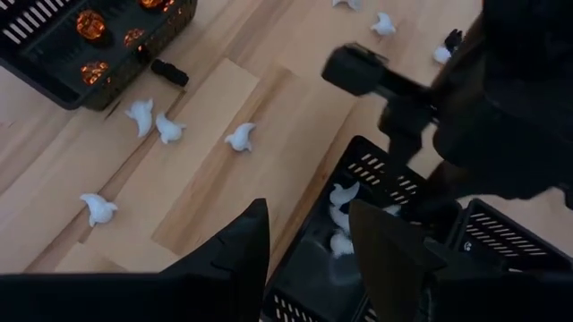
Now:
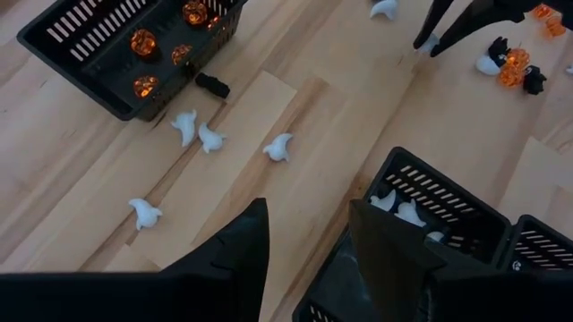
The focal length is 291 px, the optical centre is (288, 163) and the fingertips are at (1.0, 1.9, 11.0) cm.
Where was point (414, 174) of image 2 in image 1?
[374, 163]
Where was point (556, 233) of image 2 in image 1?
[501, 215]
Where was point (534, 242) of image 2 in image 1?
[483, 224]
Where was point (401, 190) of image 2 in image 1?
[363, 179]
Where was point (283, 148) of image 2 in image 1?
[245, 138]
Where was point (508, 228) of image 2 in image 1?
[460, 212]
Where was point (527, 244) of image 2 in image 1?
[476, 226]
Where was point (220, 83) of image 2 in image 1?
[178, 71]
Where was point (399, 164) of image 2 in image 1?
[360, 152]
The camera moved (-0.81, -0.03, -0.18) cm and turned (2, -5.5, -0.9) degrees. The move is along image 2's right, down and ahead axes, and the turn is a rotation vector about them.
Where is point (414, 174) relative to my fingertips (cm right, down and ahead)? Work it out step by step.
Match in image 1: (374, 163)
Lens distortion: small
Corrected for the turn = (374, 163) rotated by (-2, 5.5, 0.9) degrees = (405, 175)
Disparity in x = 405 - 414 = -9 px, too small to triangulate
Depth by eye ≈ 23.9 cm
Right of the camera = (x - centre x) × depth / focal length = (414 - 288) × 23.9 / 291 = 10.3 cm
Down from the camera = (y - centre y) × depth / focal length = (174 - 163) × 23.9 / 291 = 0.9 cm
Offset = (right, down, depth) - fingertips = (10.3, 0.9, 23.9) - (1.0, 1.9, 11.0) = (9.3, -1.0, 12.9) cm
Between the fingers? no
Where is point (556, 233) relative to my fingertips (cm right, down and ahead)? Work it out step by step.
Match in image 1: (501, 215)
Lens distortion: small
Corrected for the turn = (501, 215) rotated by (-2, 5.5, 0.9) degrees = (548, 234)
Disparity in x = 548 - 556 = -8 px, too small to triangulate
Depth by eye ≈ 22.8 cm
Right of the camera ≈ 21.3 cm
Down from the camera ≈ 5.6 cm
Offset = (right, down, depth) - fingertips = (21.3, 5.6, 22.8) - (1.0, 1.9, 11.0) = (20.3, 3.7, 11.8) cm
Between the fingers? no
